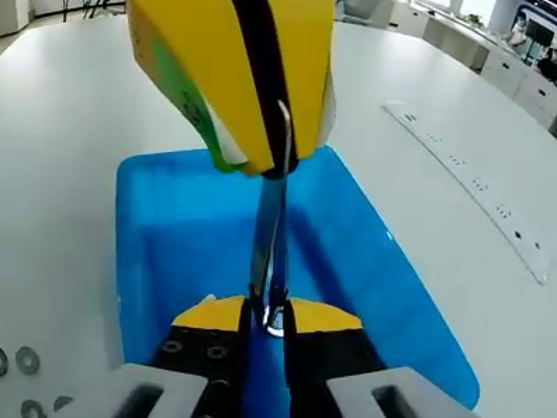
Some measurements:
<question>Tell me how far into the scene the spot at pixel (286, 73) sits, measured from the camera. Reply in plain English.</question>
<answer>0.058 m.</answer>
<question>Tell me how far into the scene the spot at pixel (286, 85) sits, measured from the camera. Reply in plain English.</question>
<answer>0.059 m.</answer>
<question>Tell me how far into the scene the spot at pixel (276, 375) sits, measured from the camera. Reply in plain English.</question>
<answer>0.131 m.</answer>
<question>Tell me how far into the scene the spot at pixel (114, 151) sits, measured from the camera. Reply in plain English.</question>
<answer>0.210 m.</answer>
<question>Tell me how far into the scene the spot at pixel (304, 68) sits, measured from the camera. Reply in plain English.</question>
<answer>0.059 m.</answer>
<question>Tell me how far into the scene the spot at pixel (456, 230) sits, measured from the camera. Reply in plain English.</question>
<answer>0.223 m.</answer>
<question>What's the distance from my viewpoint to the spot at pixel (346, 85)? Reply in plain English.</question>
<answer>The camera is 0.375 m from the spot at pixel (346, 85).</answer>
<question>Compute the norm of the vector from the spot at pixel (304, 68) to the spot at pixel (346, 85). Reply in plain English.</question>
<answer>My estimate is 0.355 m.</answer>
